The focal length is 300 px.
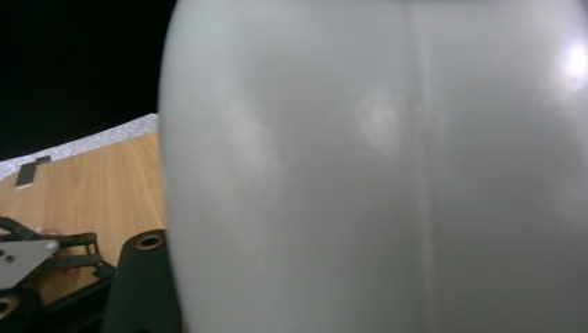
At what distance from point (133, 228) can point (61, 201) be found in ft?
0.393

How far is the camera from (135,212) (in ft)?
1.279

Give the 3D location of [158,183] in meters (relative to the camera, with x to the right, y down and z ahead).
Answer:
(-0.190, 0.025, 0.423)

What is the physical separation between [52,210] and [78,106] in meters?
0.834

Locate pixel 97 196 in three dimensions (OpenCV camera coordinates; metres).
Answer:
(-0.267, 0.041, 0.409)

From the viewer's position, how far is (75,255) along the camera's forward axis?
0.288m

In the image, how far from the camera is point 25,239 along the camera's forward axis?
23.6 cm

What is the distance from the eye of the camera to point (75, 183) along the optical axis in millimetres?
425

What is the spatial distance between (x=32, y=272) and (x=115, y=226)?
0.431 ft

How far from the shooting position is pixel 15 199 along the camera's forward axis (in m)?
0.406

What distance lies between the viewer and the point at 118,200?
0.404 m

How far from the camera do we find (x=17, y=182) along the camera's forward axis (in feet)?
1.399

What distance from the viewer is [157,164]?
1.474 feet

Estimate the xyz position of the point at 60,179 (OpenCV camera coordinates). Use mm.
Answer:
(-336, 20, 430)

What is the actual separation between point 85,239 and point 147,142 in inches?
8.74

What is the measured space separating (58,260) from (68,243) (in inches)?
0.62

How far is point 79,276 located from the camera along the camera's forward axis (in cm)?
31.9
